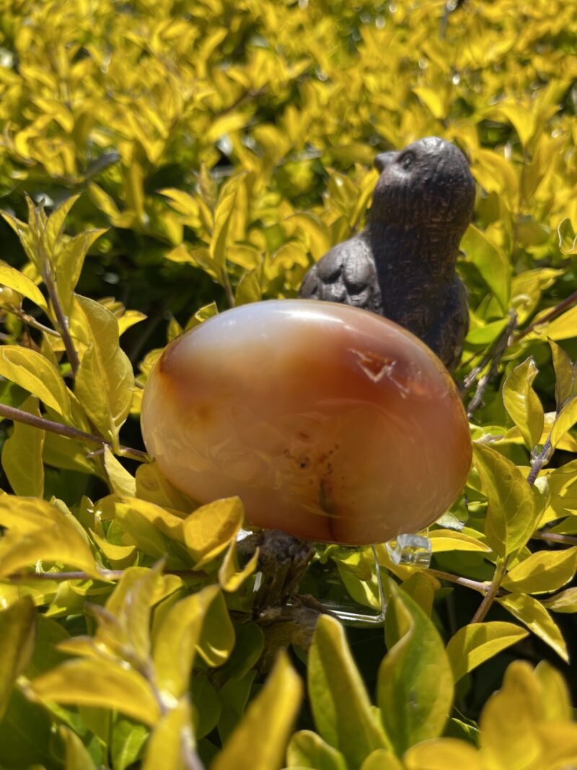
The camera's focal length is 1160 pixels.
depth from camera for the surface at (192,276)
No need to be exact. 41 cm
From the camera's point of view, is the clear acrylic stand at (350,576) or the green leaf at (412,675) farther away? The clear acrylic stand
How far is the clear acrylic stand at (350,576) from the brown twig at (492,364)? No need to be exact. 9 cm
Depth of the brown twig at (492,364) from the viewer? No need to be exact. 31 cm
